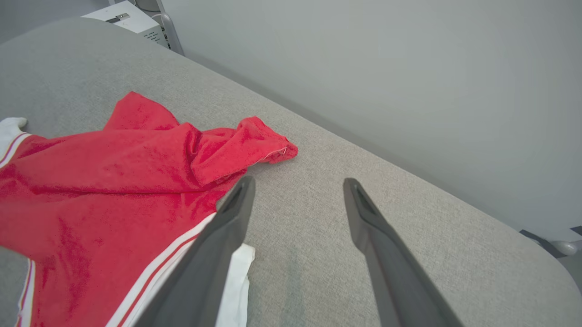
Which is closer: the point at (312, 161), the point at (163, 271)? point at (163, 271)
If you measured from the camera, how much farther would the point at (439, 176) be than the point at (370, 231)? Report lengths in centimetres. Leave out the unit. 40.5
How far from the camera would you say the point at (354, 201) is? Report lengths in centimetres. Leave out the unit. 9.2
Find the distance between the point at (216, 263) and the camera. Report lengths in centimetres. Leave out the unit. 6.9
Can you tell how far the point at (432, 60) is from the camera? Report lengths in centimetres. Leave out the unit. 33.6
For the log: distance between the point at (216, 263) and the point at (354, 201)? Report lengths in centimetres. Leave out the unit. 5.6
